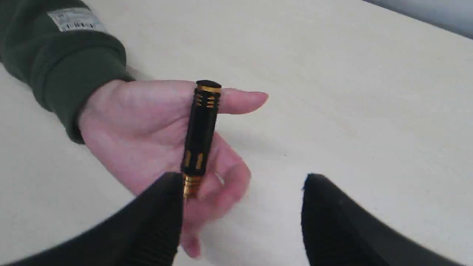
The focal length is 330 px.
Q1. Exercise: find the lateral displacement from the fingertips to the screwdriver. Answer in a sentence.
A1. I'd say 2.5 centimeters to the left.

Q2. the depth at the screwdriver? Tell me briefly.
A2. Roughly 20.5 centimeters.

